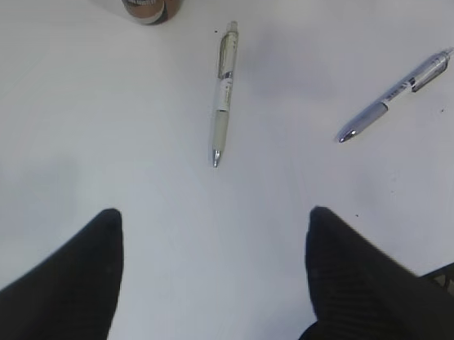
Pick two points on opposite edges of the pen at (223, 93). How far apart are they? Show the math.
Physical size ~ 15.0 cm
Endpoints: (215, 167), (231, 22)
Size in the image = sqrt((231 - 215)**2 + (167 - 22)**2) = 146 px
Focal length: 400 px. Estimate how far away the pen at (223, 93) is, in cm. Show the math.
Depth = focal length * physical size / size in the image = 400 * 15.0 / 146 = 41.1 cm
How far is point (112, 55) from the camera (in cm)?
40.6
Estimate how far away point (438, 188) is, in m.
0.375
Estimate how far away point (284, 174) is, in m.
0.380
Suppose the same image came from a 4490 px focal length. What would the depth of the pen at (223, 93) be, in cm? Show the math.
Depth = focal length * physical size / size in the image = 4490 * 15.0 / 146 = 461.3 cm
